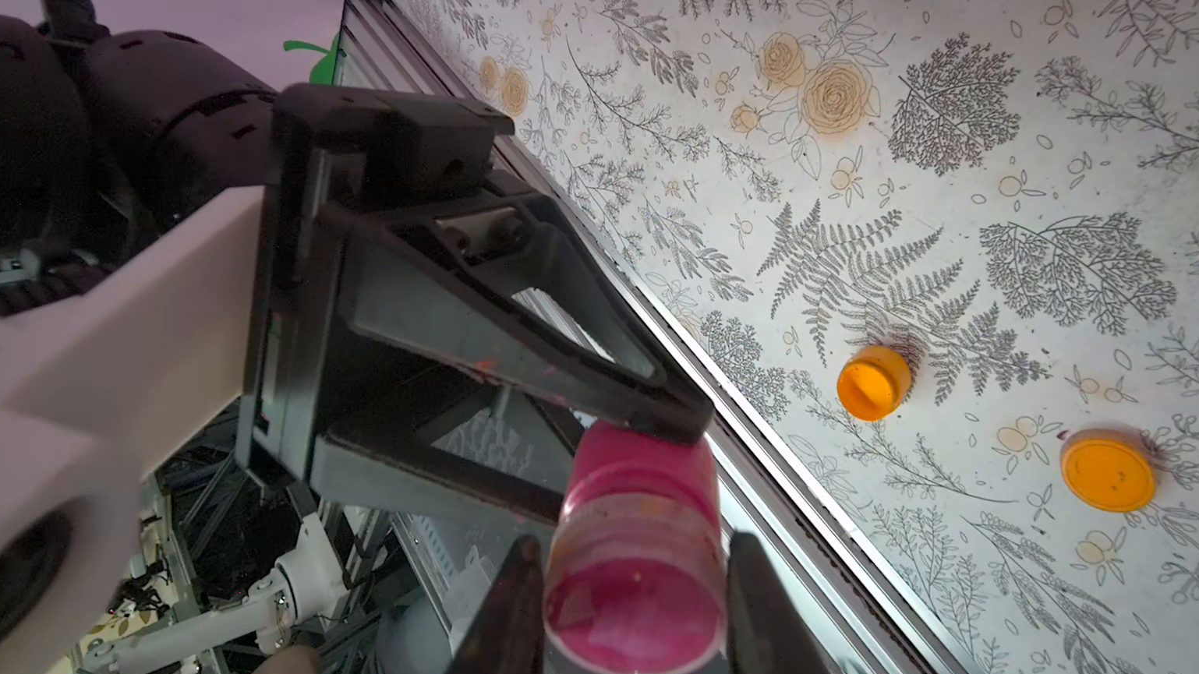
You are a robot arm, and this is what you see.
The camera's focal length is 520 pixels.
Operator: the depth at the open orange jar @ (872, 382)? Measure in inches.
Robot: About 11.2 in.
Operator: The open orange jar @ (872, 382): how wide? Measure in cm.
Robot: Roughly 4.1 cm.
